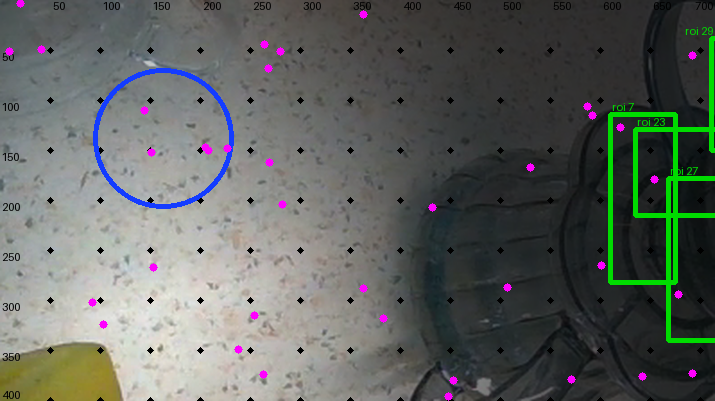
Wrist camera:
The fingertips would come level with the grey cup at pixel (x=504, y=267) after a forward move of 12.1 centimeters.
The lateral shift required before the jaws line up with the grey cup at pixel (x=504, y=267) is 1.5 centimeters to the right.
